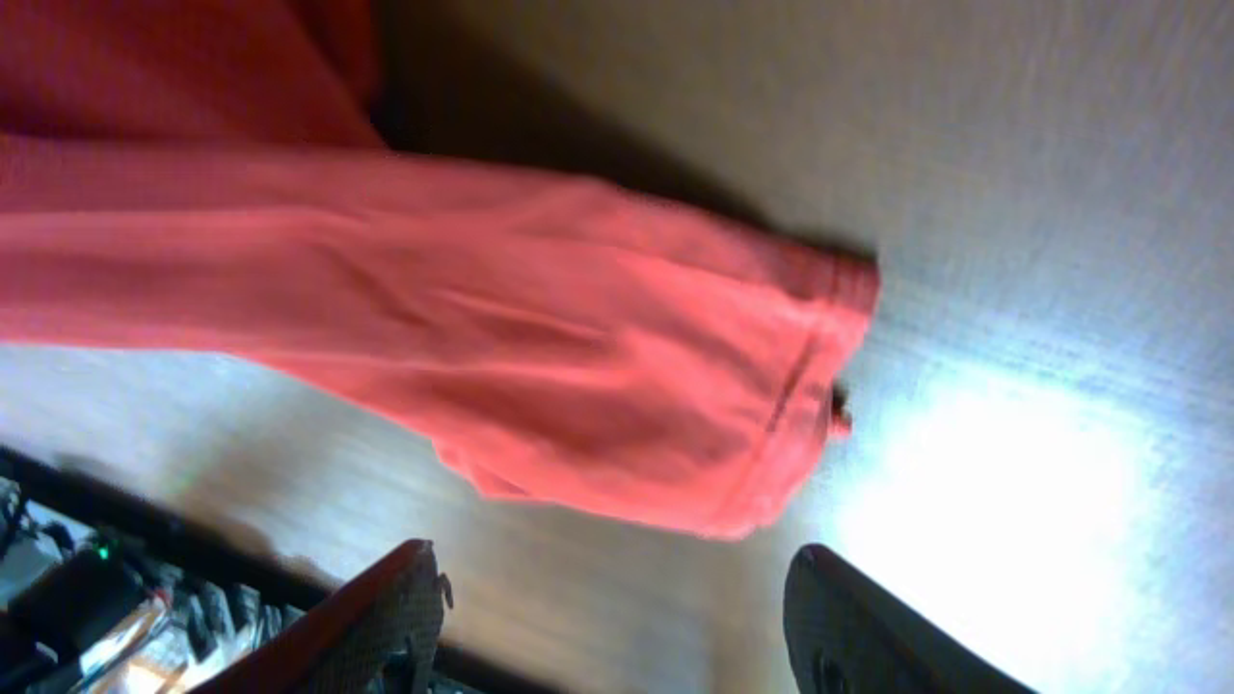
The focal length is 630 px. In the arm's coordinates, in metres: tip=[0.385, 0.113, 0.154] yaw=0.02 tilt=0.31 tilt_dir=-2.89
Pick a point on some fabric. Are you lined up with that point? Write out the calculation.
Fabric: at (592, 334)
Where the gripper would land: (738, 254)
Error right in the picture ≈ -0.050 m
Error up in the picture ≈ -0.034 m
Picture right, in the arm's axes = (cos(yaw), sin(yaw)) = (cos(0.02), sin(0.02)) = (1.000, 0.020)
Picture up, in the arm's axes = (-sin(yaw), cos(yaw)) = (-0.020, 1.000)
Move = error right × picture right + error up × picture up = -0.050 × (1.000, 0.020) + (-0.034) × (-0.020, 1.000) = (-0.049, -0.035) m
Target = tip + move = (0.385, 0.113) + (-0.049, -0.035) = (0.336, 0.078) m
Length of the move = √((-0.049)² + (-0.035)²) = 0.060 m
Lined up (within 0.02 m)? 0.060 ≥ 0.02, so no
